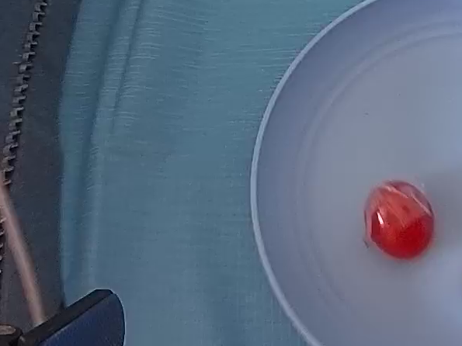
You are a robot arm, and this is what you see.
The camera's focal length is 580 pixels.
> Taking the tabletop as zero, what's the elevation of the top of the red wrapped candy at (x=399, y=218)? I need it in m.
0.020 meters.
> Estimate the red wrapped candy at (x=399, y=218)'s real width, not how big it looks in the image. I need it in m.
0.028 meters.
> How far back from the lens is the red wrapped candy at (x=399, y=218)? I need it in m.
0.232 meters.
